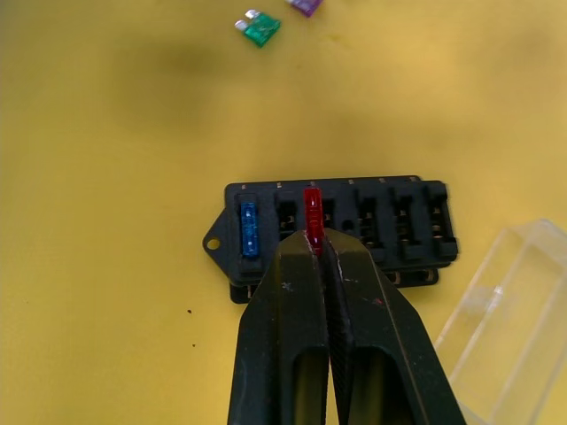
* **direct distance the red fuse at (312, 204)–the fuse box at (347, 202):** 2.1 inches
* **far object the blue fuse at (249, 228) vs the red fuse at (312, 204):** the blue fuse
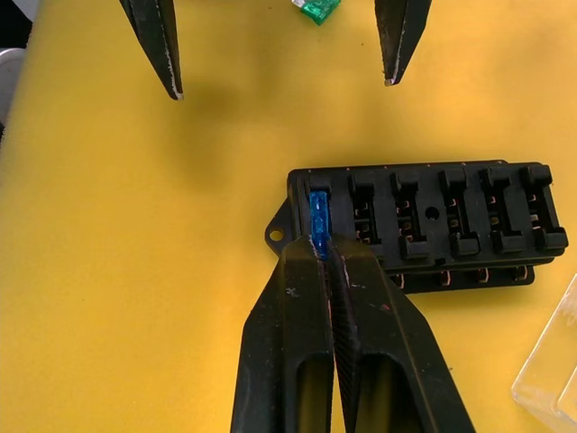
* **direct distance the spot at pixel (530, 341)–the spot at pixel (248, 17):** 7.1 inches
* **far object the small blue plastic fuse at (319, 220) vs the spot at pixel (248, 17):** the spot at pixel (248, 17)
